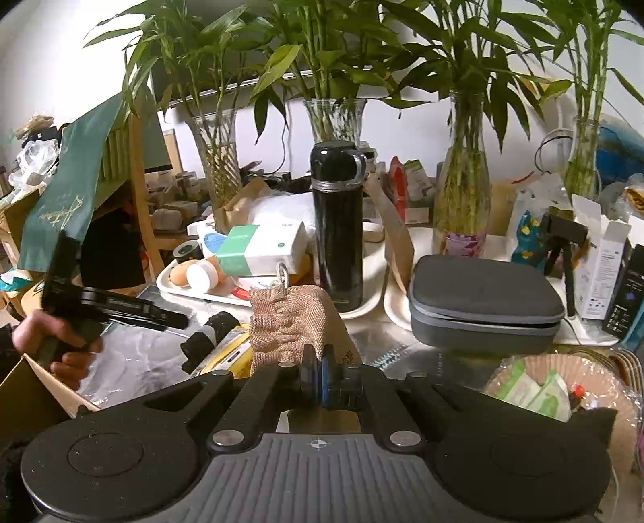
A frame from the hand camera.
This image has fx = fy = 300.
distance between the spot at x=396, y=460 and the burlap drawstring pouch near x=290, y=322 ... 95 mm
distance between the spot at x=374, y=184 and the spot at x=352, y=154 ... 108 mm
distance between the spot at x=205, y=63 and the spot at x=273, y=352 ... 551 mm
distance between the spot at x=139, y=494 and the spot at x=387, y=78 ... 454 mm
